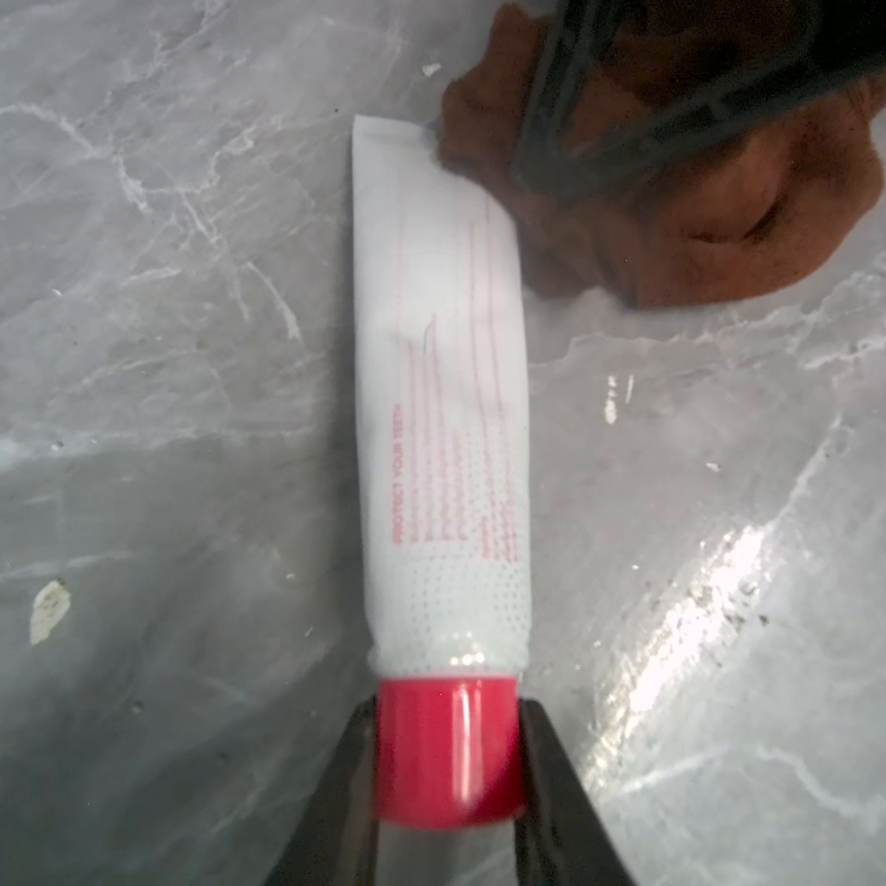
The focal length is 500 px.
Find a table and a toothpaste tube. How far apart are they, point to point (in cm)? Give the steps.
Table: at (78, 384), depth ≈ 13.2 cm
Toothpaste tube: at (439, 384), depth ≈ 11.3 cm
Difference in the image plane ≈ 9.7 cm
Depth difference = 13.2 − 11.3 = 1.9 cm
Straight-line distance = √(difference in the image plane² + depth difference²) = √(9.7² + 1.9²) = 9.9 cm
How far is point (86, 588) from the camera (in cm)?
12.0
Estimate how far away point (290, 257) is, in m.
0.142
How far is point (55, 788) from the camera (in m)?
0.110
